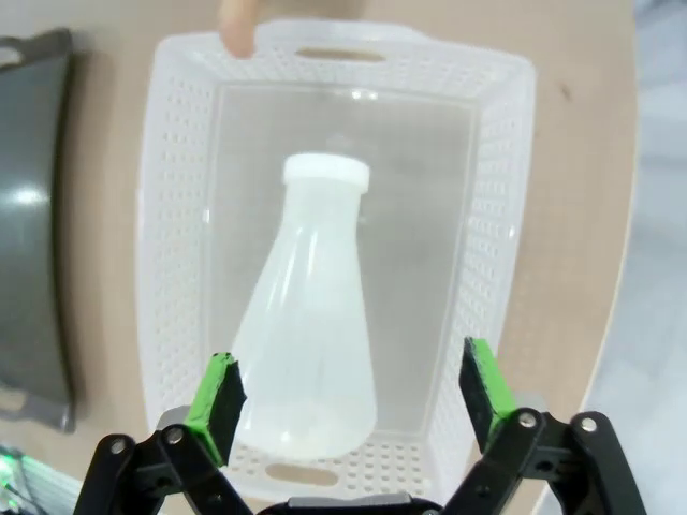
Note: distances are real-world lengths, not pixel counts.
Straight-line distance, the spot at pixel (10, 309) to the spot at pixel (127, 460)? approx 364 mm
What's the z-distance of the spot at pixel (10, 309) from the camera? I'd say 308 mm.
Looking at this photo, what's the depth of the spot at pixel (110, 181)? Estimated at 279 mm.
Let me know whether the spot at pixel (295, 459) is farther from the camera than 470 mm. nope
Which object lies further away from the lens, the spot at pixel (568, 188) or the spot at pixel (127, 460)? The spot at pixel (568, 188) is deeper.
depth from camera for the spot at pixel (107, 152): Approximately 274 mm.
